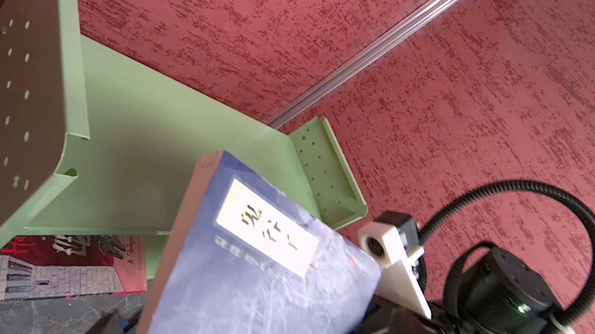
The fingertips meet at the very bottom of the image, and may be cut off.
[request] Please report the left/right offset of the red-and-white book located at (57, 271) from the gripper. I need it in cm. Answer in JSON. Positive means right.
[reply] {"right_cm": -20.8}
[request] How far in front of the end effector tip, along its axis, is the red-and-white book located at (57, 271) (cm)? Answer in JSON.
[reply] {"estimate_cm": 18.6}
